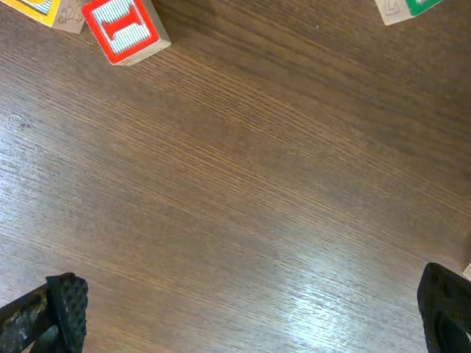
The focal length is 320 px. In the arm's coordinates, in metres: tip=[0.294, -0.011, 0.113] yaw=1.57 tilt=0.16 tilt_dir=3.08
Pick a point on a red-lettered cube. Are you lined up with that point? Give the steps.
Red-lettered cube: pixel (123, 21)
Spot straight below the gripper: (240, 174)
Offset right in the picture ≈ -0.059 m
Offset up in the picture ≈ 0.088 m
Picture right, in the arm's axes = (cos(yaw), sin(yaw)) = (cos(1.57), sin(1.57)) = (0.001, 1.000)
Picture up, in the arm's axes = (-sin(yaw), cos(yaw)) = (-1.000, 0.001)
Move = offset right × picture right + offset up × picture up = -0.059 × (0.001, 1.000) + 0.088 × (-1.000, 0.001) = (-0.088, -0.059) m
Goal = tip + move = (0.294, -0.011) + (-0.088, -0.059) = (0.206, -0.070) m
Length of the move = √((-0.088)² + (-0.059)²) = 0.106 m
Lined up (within 0.02 m)? 0.106 ≥ 0.02, so no
